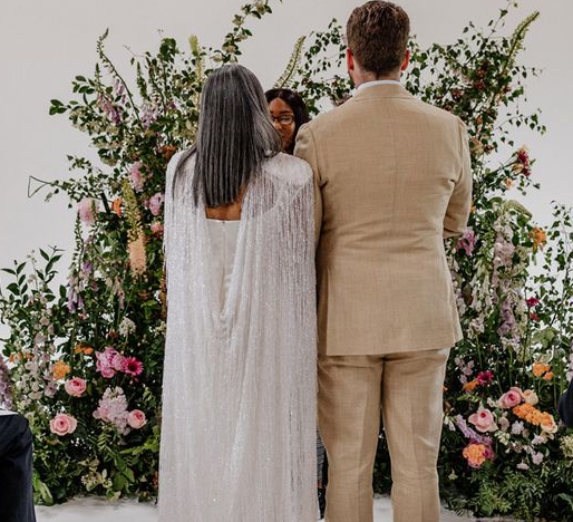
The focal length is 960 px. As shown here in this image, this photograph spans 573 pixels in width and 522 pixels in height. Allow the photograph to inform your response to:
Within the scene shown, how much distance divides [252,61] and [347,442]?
3730 mm

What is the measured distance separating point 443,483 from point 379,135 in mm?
2094

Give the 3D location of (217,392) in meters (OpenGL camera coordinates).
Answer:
(-0.21, -0.40, -2.93)

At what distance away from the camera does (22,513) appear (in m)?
3.35

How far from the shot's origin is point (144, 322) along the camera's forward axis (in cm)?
445

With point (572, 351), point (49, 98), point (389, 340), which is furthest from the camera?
point (49, 98)

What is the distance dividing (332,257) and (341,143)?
354 millimetres

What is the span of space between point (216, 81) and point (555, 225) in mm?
2098

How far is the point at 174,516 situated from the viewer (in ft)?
9.85

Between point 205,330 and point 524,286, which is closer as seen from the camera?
point 205,330

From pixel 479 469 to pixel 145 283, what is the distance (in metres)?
1.72

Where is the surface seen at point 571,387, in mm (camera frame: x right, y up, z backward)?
(974, -433, -3282)

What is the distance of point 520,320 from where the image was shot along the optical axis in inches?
169

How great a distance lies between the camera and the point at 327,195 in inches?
116

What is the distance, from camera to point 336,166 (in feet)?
9.48

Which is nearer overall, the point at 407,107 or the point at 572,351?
the point at 407,107

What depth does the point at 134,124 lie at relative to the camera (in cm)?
436

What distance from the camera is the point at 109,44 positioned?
21.1 ft

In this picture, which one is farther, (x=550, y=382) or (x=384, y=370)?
(x=550, y=382)

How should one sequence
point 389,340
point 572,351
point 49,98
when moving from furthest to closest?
point 49,98
point 572,351
point 389,340

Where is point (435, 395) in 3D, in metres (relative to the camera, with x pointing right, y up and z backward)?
(0.47, -0.42, -3.02)

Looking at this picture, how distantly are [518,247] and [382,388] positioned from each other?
1469 mm

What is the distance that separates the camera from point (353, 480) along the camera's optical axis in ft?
9.80
